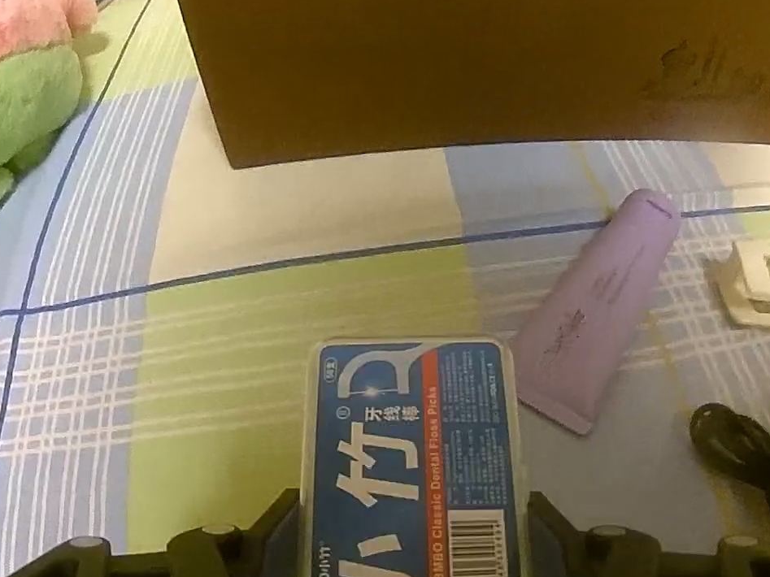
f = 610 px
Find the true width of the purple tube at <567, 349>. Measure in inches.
1.4

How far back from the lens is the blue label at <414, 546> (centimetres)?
13.0

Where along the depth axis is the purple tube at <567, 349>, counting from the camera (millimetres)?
226

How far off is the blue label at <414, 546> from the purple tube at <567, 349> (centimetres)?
12.1

